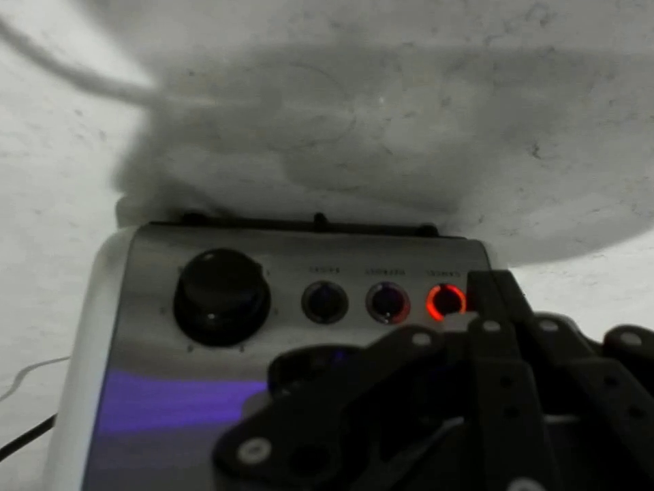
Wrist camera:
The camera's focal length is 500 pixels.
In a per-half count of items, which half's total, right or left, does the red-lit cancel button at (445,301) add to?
right
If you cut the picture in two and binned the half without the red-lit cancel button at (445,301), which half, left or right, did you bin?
left
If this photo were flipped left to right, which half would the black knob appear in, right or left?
right
